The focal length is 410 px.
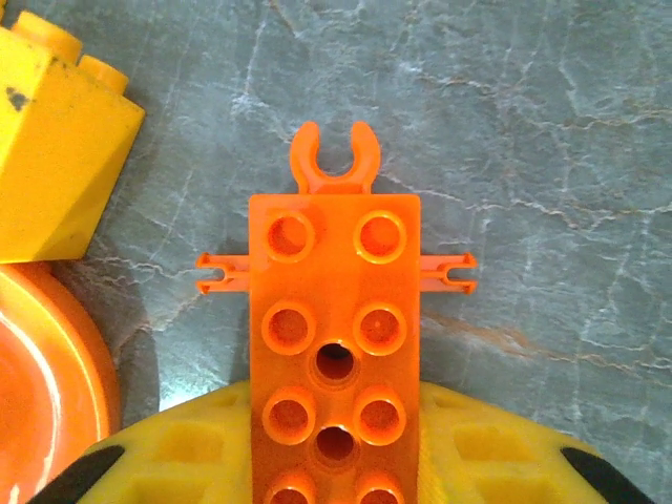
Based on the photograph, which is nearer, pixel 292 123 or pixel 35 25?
pixel 35 25

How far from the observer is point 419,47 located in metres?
0.095

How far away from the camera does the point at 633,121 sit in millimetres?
94

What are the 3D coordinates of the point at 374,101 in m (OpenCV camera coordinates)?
(0.008, -0.034, 0.095)

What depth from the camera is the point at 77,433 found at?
87 millimetres

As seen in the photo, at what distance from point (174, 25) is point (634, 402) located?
0.458 ft

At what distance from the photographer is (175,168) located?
9.6 centimetres

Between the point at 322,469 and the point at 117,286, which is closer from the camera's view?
the point at 322,469

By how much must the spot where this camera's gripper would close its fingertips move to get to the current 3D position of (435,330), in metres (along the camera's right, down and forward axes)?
(0.022, -0.016, 0.002)

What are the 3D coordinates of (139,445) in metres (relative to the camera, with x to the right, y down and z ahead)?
(-0.032, 0.032, 0.065)

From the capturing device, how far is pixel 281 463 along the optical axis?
75 millimetres

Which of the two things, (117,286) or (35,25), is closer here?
(35,25)

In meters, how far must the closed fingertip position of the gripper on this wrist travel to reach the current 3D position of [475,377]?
0.032

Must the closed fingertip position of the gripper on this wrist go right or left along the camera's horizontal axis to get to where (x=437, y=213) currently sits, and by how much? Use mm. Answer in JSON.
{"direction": "right", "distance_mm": 22}

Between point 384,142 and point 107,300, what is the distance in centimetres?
7.6

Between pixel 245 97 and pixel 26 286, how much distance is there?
2.40 inches

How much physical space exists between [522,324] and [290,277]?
0.188 ft

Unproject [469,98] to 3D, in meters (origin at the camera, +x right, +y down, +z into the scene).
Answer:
(0.030, -0.035, 0.095)

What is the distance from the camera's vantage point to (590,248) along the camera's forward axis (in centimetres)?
9.5

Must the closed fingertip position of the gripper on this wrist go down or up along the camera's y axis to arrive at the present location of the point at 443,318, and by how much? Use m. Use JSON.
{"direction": "up", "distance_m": 0.019}

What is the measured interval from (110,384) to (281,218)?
5.7 centimetres

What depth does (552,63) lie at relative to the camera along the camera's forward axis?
0.094 metres

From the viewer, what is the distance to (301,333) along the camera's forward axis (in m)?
0.074

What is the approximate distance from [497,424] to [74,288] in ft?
0.319

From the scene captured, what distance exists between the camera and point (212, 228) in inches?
3.80
